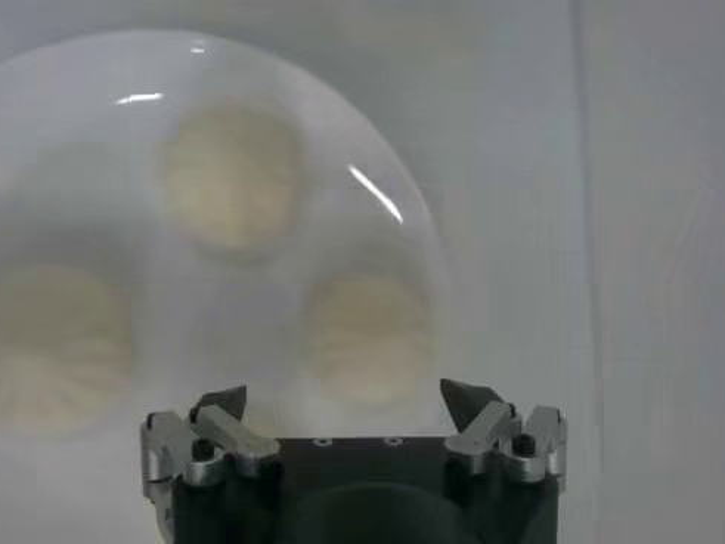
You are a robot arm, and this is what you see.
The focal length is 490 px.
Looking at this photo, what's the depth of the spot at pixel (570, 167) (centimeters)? 43 cm
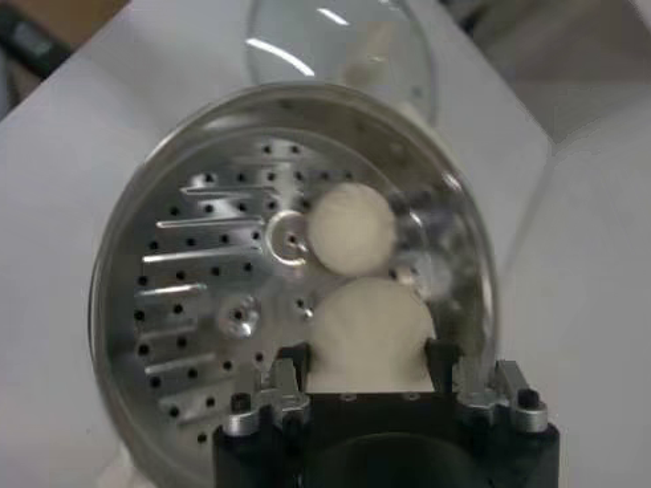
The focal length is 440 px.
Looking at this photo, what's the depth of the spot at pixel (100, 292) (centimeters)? 23 cm
